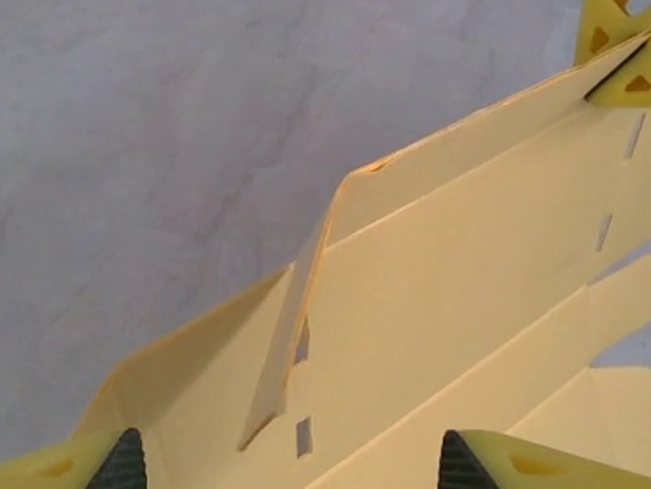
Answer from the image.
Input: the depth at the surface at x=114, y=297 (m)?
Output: 0.360 m
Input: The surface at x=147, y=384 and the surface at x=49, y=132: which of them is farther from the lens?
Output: the surface at x=49, y=132
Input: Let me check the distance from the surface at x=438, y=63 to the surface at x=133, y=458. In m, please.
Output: 0.439 m
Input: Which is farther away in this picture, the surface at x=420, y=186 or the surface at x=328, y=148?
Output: the surface at x=328, y=148
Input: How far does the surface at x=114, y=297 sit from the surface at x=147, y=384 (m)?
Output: 0.220 m
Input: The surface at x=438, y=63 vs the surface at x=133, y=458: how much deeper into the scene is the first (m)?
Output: 0.398 m
